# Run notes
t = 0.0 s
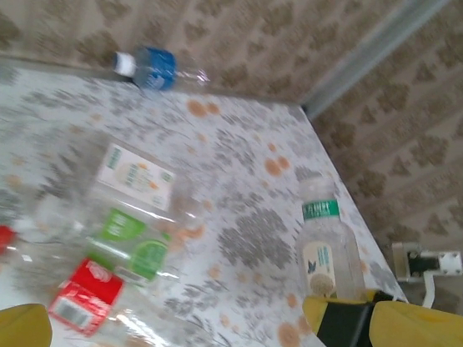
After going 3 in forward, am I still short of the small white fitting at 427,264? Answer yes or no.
yes
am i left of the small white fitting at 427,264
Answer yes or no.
yes
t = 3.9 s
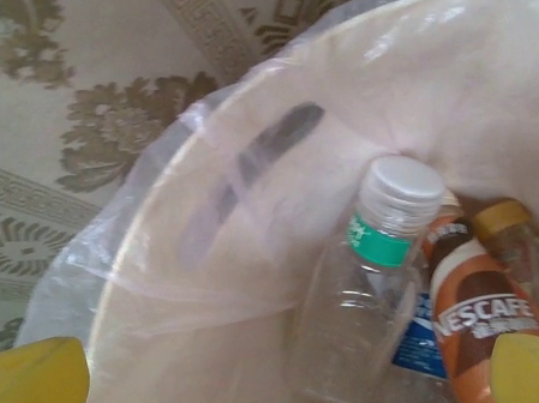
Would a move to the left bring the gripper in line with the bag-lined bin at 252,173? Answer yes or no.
yes
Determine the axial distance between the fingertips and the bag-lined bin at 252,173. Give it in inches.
4 in
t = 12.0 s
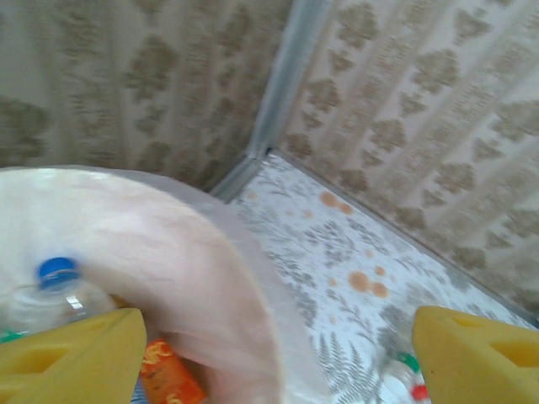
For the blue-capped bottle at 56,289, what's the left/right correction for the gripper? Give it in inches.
8 in to the left
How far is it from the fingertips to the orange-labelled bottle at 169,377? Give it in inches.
11 in
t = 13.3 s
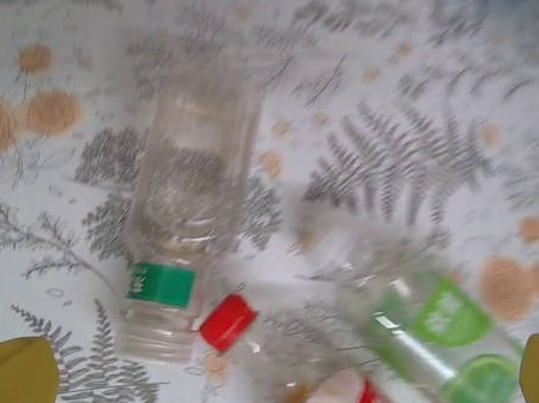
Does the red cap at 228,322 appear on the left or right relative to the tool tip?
left
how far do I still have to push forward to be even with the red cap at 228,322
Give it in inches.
5 in
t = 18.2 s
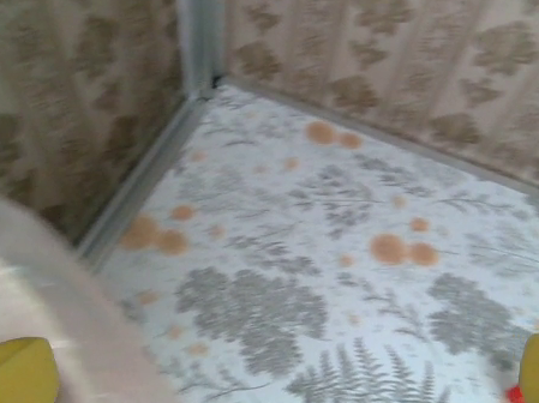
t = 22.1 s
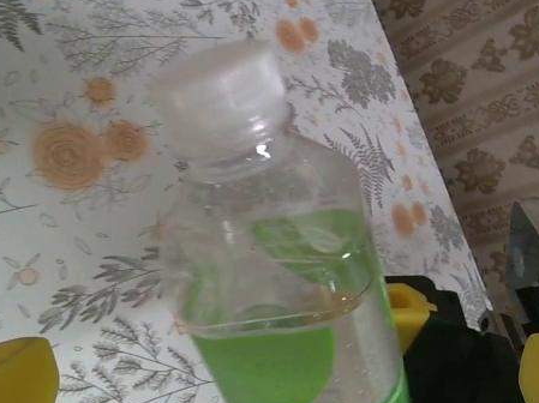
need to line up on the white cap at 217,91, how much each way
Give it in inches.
1 in to the left; 2 in up
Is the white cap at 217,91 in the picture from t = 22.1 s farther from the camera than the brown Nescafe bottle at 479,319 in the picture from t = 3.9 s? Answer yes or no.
no
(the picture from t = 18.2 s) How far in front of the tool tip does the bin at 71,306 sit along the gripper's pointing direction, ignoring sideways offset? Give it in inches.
2 in
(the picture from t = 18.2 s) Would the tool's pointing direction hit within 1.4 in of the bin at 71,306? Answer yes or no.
no
